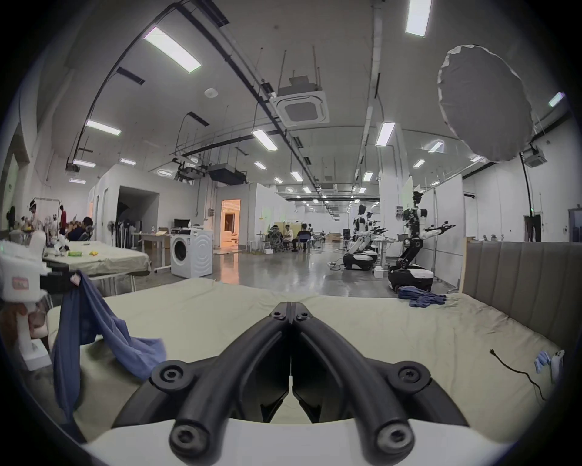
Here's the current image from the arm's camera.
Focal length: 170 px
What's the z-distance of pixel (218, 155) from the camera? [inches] 284.6 inches
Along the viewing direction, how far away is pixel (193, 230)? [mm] 2579 millimeters
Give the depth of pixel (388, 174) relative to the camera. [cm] 562.7 centimeters
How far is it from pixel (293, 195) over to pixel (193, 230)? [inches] 244.8 inches
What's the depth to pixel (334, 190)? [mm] 7934 millimeters
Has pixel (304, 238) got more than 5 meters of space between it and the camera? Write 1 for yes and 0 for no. 1
